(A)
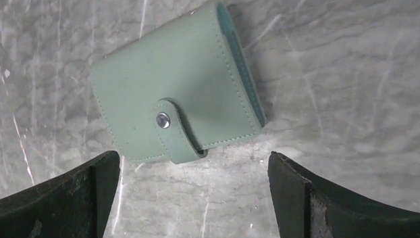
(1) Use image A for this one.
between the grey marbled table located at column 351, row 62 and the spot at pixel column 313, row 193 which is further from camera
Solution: grey marbled table located at column 351, row 62
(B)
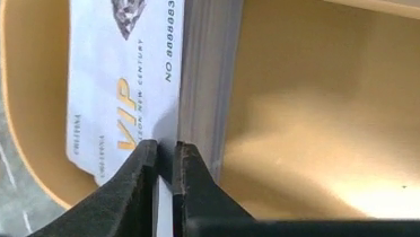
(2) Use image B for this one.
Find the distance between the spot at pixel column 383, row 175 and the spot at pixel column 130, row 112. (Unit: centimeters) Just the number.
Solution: 8
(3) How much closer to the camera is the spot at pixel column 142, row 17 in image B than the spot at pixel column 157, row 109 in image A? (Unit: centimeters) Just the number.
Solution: 3
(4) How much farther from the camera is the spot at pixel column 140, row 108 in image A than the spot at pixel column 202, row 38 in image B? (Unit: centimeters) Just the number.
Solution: 4
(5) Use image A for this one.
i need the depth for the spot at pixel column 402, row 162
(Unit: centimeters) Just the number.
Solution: 15
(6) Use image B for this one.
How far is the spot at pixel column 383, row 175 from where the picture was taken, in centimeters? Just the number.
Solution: 16
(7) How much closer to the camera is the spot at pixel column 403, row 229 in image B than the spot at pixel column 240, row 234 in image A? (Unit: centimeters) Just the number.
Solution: 17
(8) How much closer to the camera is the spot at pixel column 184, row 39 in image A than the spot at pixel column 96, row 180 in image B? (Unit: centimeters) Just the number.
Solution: 3
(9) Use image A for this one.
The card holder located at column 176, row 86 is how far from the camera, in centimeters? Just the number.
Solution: 17
